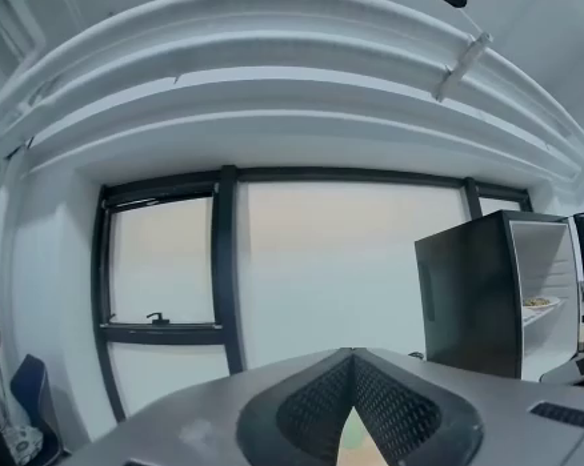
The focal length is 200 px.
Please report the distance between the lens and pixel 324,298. 102.8 centimetres or so.
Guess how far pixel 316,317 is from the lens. About 100.7 centimetres from the camera.
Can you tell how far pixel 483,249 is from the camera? Around 30.1 centimetres.
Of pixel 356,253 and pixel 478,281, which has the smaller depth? The closer one is pixel 478,281.
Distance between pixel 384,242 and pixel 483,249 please Somewhere around 80.1 centimetres.
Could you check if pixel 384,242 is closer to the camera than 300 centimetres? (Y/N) Y
